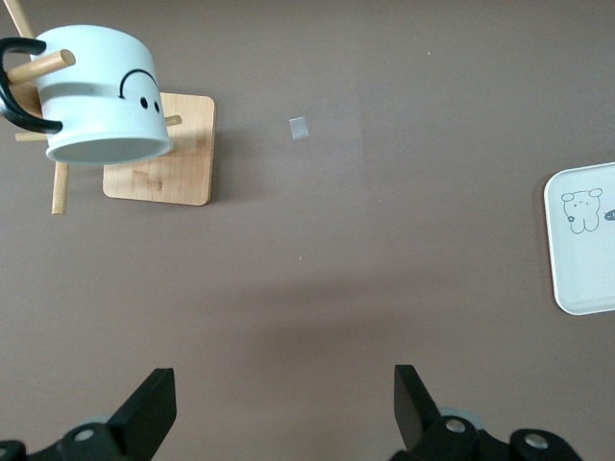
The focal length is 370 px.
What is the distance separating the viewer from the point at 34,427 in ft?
1.973

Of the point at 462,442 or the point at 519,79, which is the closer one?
the point at 462,442

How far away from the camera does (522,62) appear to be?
533mm

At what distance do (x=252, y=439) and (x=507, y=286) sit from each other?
0.466 m

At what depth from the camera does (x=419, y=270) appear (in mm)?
562

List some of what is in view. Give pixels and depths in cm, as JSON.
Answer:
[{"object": "rack", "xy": [178, 158], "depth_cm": 55.0}]

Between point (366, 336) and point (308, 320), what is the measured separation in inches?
3.64

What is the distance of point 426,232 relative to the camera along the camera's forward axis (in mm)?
557

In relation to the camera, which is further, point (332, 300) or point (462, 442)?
point (332, 300)

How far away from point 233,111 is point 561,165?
49.0cm

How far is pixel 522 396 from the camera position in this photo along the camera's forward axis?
1.887 feet

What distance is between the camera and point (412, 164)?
21.63 inches

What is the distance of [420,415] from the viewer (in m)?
0.114

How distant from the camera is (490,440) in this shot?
4.18 inches

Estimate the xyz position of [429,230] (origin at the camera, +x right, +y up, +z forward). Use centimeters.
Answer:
(17.7, 0.6, 55.7)

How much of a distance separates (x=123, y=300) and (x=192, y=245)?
14.2 cm

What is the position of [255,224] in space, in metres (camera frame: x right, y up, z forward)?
(-0.084, 0.016, 0.563)

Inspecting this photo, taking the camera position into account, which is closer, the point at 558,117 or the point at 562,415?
the point at 558,117
